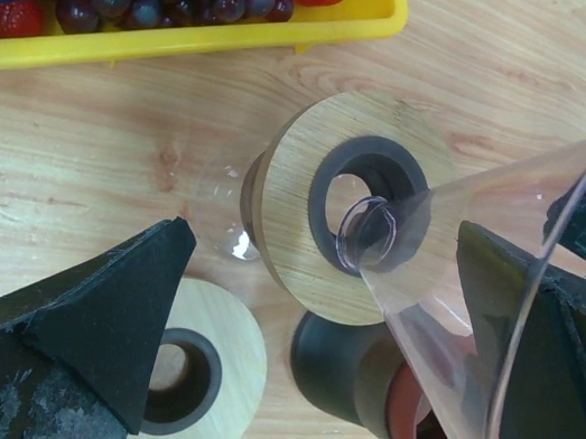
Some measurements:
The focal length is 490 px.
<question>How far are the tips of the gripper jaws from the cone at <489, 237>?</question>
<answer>52 mm.</answer>
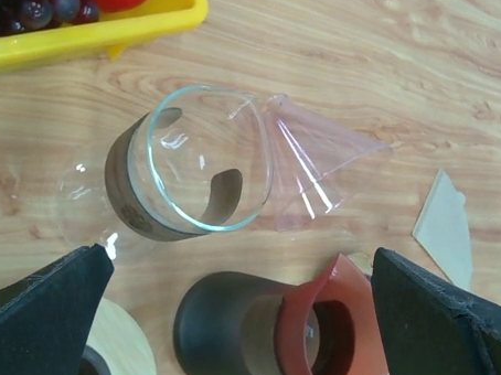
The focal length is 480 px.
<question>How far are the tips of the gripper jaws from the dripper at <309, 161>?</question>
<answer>320 mm.</answer>
